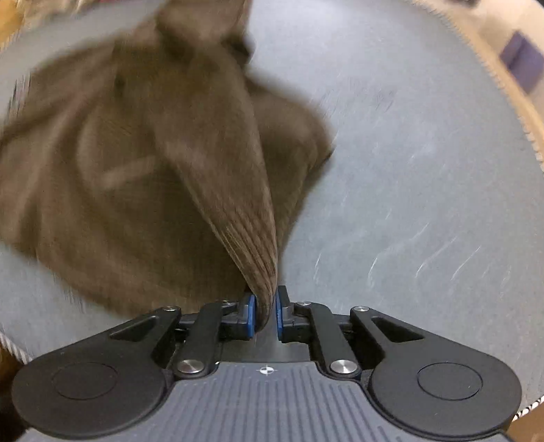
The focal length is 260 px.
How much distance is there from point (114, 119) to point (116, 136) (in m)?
0.025

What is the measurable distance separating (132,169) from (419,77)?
0.511m

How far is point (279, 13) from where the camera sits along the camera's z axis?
0.467 meters

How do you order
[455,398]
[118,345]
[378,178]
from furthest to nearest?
[378,178], [118,345], [455,398]

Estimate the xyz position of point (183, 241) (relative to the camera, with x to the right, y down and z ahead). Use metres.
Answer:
(-0.061, 0.014, 0.176)

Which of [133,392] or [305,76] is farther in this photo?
[305,76]

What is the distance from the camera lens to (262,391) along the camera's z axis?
5.0cm

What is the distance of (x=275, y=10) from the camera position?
47.2 centimetres

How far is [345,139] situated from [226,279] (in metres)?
0.220

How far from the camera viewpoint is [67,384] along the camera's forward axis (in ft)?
0.126

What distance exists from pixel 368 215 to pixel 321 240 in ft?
0.203

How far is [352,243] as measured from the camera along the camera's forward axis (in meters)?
0.230

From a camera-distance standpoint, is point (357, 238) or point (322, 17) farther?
point (322, 17)

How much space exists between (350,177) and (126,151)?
22.3 centimetres

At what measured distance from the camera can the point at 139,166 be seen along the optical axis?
0.204 meters

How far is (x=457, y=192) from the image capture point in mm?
282

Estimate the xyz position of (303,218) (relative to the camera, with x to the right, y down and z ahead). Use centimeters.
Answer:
(2.8, -0.2, 23.6)

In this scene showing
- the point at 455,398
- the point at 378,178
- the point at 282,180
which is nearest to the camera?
the point at 455,398

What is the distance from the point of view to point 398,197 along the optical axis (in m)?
0.267

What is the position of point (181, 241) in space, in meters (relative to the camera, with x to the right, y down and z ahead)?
(-0.063, 0.014, 0.175)

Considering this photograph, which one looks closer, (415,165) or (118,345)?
(118,345)

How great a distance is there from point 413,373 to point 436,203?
0.277 m

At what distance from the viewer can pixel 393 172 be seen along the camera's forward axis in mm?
283
